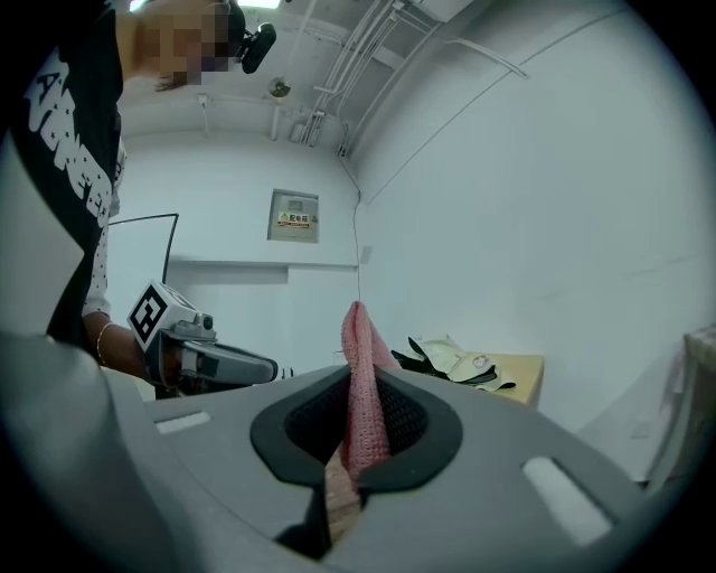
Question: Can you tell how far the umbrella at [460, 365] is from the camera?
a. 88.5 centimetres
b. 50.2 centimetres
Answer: b

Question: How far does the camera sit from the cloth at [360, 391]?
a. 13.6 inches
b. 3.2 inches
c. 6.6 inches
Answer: b

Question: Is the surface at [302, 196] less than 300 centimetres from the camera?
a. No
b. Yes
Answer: b

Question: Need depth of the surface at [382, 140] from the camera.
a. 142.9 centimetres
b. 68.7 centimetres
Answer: a

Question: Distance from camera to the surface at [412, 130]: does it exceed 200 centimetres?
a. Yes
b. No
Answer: b

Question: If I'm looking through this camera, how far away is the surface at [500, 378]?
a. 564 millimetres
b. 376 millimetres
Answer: b

